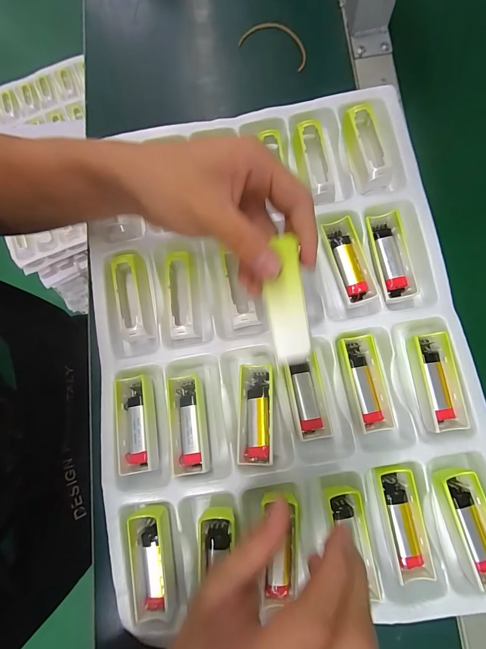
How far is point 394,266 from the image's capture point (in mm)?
284

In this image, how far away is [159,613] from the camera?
237 mm

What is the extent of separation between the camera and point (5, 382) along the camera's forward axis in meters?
0.243

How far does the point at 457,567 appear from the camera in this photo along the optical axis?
9.38 inches

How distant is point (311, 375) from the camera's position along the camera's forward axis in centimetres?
26.9

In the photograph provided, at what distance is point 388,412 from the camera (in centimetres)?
25.5

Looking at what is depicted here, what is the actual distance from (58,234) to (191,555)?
25.96 inches

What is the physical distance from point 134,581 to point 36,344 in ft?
0.713

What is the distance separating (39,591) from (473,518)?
1.164 feet

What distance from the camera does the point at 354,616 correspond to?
135mm

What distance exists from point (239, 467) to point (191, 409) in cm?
6.1

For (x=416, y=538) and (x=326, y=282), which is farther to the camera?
(x=326, y=282)

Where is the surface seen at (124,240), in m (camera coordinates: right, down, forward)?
(-0.113, -0.079, 0.312)

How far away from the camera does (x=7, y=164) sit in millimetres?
239

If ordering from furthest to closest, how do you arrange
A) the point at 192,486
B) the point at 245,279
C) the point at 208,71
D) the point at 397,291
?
the point at 208,71
the point at 397,291
the point at 192,486
the point at 245,279

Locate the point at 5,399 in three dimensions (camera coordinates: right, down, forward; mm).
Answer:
(-179, 58, 239)

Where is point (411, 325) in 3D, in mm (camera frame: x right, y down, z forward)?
(149, 3, 278)

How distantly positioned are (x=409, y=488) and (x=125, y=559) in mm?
233

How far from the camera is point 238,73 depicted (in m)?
0.402

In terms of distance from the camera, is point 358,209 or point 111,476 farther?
point 358,209

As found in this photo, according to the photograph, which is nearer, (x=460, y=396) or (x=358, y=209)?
(x=460, y=396)

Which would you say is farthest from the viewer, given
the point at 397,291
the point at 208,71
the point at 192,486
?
the point at 208,71

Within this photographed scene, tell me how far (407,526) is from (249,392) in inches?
6.35
